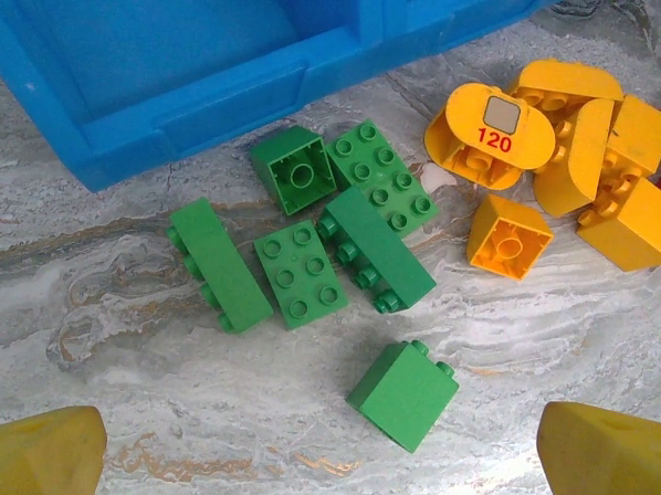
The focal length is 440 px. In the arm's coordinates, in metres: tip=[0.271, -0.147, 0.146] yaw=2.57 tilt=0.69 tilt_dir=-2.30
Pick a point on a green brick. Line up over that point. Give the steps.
Green brick: pixel (232, 292)
Spot straight below the gripper: (285, 394)
Gap right in the picture ≈ -0.027 m
Gap up in the picture ≈ 0.047 m
Picture right, in the arm's axes = (cos(yaw), sin(yaw)) = (cos(2.57), sin(2.57)) = (-0.841, 0.541)
Picture up, in the arm's axes = (-sin(yaw), cos(yaw)) = (-0.541, -0.841)
Move = gap right * picture right + gap up * picture up = -0.027 * (-0.841, 0.541) + 0.047 * (-0.541, -0.841) = (-0.003, -0.054) m
Target = tip + move = (0.271, -0.147) + (-0.003, -0.054) = (0.268, -0.201) m
Length of the move = sqrt((-0.003)^2 + (-0.054)^2) = 0.054 m
Lined up to begin with (within 0.02 m)? 0.054 >= 0.02, so no
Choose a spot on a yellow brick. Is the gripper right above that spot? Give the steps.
Yellow brick: pixel (510, 234)
Spot straight below the gripper: (285, 394)
Gap right in the picture ≈ 0.116 m
Gap up in the picture ≈ 0.082 m
Picture right, in the arm's axes = (cos(yaw), sin(yaw)) = (cos(2.57), sin(2.57)) = (-0.841, 0.541)
Picture up, in the arm's axes = (-sin(yaw), cos(yaw)) = (-0.541, -0.841)
Move = gap right * picture right + gap up * picture up = 0.116 * (-0.841, 0.541) + 0.082 * (-0.541, -0.841) = (-0.142, -0.006) m
Target = tip + move = (0.271, -0.147) + (-0.142, -0.006) = (0.129, -0.153) m
Length of the move = sqrt((-0.142)^2 + (-0.006)^2) = 0.142 m
Lined up (within 0.02 m)? 0.142 >= 0.02, so no
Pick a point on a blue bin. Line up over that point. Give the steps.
Blue bin: pixel (132, 85)
Spot straight below the gripper: (285, 394)
Gap right in the picture ≈ -0.089 m
Gap up in the picture ≈ 0.165 m
Picture right, in the arm's axes = (cos(yaw), sin(yaw)) = (cos(2.57), sin(2.57)) = (-0.841, 0.541)
Picture up, in the arm's axes = (-sin(yaw), cos(yaw)) = (-0.541, -0.841)
Move = gap right * picture right + gap up * picture up = -0.089 * (-0.841, 0.541) + 0.165 * (-0.541, -0.841) = (-0.014, -0.187) m
Target = tip + move = (0.271, -0.147) + (-0.014, -0.187) = (0.257, -0.334) m
Length of the move = sqrt((-0.014)^2 + (-0.187)^2) = 0.188 m
Lined up to begin with (within 0.02 m)? 0.188 >= 0.02, so no
